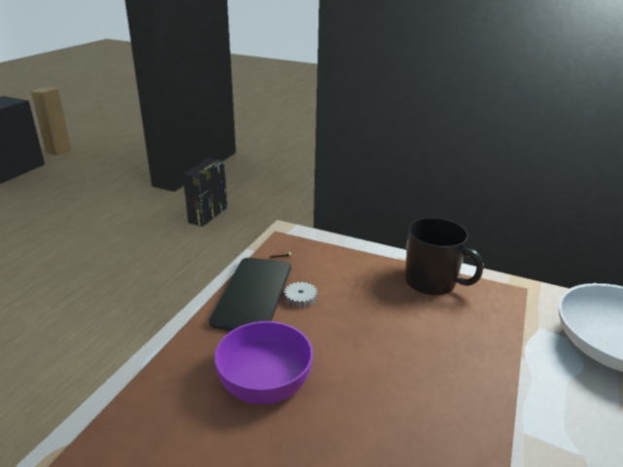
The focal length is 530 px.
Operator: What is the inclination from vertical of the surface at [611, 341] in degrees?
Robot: 90
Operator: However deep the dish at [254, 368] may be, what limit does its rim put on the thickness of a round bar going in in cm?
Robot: 10
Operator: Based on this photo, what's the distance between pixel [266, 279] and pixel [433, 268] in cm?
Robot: 23
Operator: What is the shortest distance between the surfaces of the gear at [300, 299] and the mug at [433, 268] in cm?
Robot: 13
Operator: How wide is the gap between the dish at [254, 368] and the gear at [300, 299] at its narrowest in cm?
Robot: 7
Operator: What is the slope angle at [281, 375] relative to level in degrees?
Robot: 0
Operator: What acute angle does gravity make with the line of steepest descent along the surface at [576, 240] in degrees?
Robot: 0
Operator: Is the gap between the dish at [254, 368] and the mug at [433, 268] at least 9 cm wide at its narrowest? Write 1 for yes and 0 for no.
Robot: 1
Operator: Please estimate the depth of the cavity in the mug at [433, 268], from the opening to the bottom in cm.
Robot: 8
